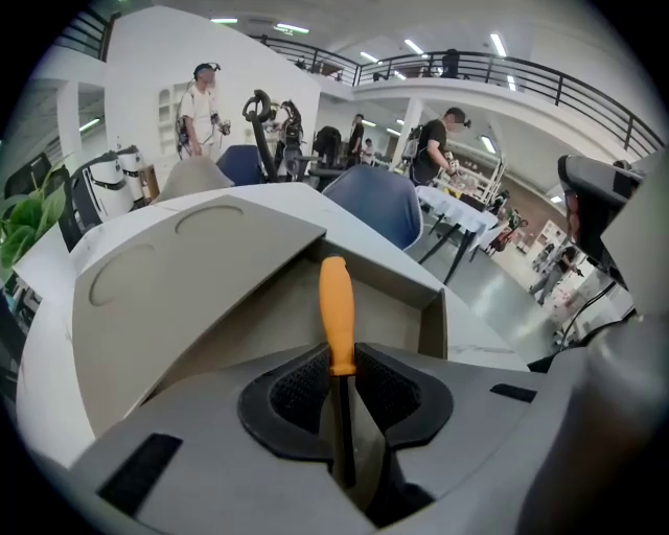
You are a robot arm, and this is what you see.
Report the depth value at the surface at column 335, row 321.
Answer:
Close to 10.0 centimeters.
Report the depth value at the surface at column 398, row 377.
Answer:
Close to 6.2 centimeters.
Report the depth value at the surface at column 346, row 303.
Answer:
Close to 10.3 centimeters.
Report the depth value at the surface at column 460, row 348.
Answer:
Close to 13.7 centimeters.
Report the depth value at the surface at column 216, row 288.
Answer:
Close to 9.5 centimeters.
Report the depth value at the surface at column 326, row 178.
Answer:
Close to 79.5 centimeters.
